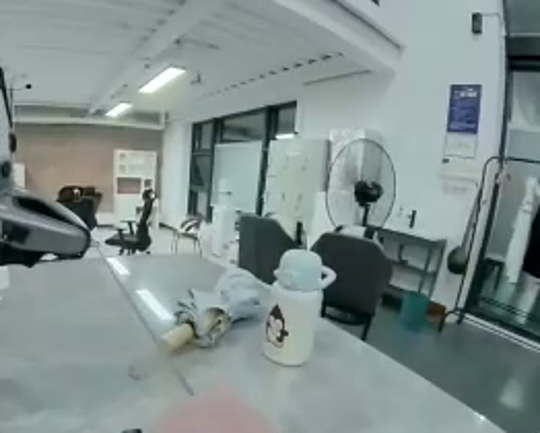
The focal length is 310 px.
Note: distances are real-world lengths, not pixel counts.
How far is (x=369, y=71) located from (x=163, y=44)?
2.173 m

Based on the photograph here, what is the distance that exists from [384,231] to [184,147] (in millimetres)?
3682

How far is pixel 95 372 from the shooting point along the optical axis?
36.5 centimetres

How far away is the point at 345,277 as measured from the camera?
5.154 ft

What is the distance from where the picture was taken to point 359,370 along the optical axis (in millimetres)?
482

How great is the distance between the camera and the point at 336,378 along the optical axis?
17.70 inches

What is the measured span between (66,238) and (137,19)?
3.370m

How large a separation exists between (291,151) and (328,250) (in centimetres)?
235.1

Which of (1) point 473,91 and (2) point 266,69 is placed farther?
(2) point 266,69

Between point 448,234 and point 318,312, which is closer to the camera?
point 318,312

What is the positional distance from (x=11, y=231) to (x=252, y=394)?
36.1cm

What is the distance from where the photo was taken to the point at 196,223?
5140 mm

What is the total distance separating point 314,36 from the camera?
268.1 centimetres

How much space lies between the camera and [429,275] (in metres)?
2.823

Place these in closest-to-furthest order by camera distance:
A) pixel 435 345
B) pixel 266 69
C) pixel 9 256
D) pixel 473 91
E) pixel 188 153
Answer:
pixel 9 256, pixel 435 345, pixel 473 91, pixel 266 69, pixel 188 153

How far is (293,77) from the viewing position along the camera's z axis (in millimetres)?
4184

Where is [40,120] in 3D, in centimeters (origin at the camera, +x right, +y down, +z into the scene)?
(-397.8, -192.4, 468.2)

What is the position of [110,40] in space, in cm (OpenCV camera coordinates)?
(-169.7, -208.8, 313.2)

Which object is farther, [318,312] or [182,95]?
[182,95]

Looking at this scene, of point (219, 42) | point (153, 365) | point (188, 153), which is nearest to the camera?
point (153, 365)

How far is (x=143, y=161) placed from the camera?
5.309 meters

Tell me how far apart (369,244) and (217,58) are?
3.456m

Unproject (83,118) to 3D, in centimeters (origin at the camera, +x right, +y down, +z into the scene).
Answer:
(-328.2, -192.7, 505.9)
